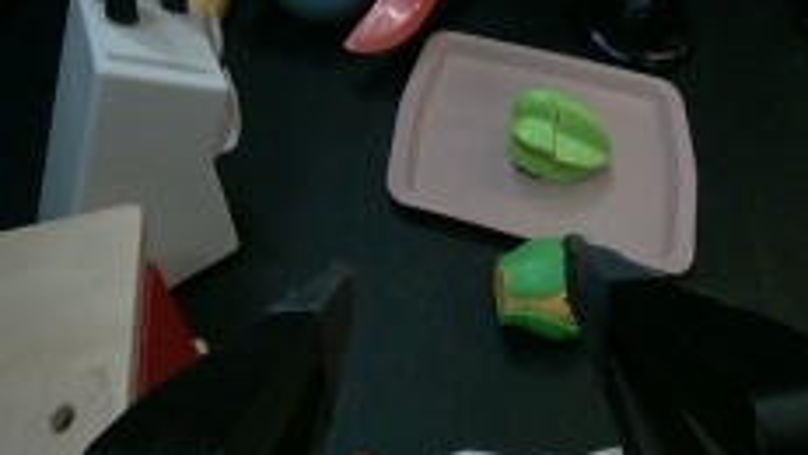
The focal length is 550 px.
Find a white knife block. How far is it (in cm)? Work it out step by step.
Location: (145, 113)
Endpoints: (55, 122), (228, 147)
Apparent size = √((228 - 55)² + (147 - 122)²) = 175 px
Physical size ≈ 10.0 cm
Depth = focal length · physical size / apparent size = 550 · 10.0 / 175 = 31.4 cm
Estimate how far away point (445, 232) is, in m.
0.42
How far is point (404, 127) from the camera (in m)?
0.46
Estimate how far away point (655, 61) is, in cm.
51.2
